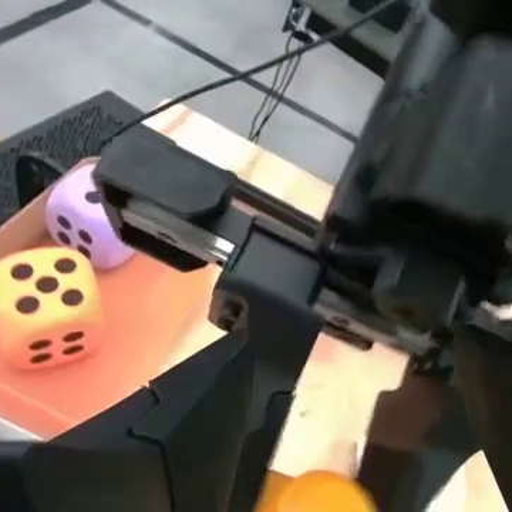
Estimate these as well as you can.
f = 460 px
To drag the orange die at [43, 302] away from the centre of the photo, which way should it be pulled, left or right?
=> left
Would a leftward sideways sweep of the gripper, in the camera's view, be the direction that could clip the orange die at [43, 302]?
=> yes
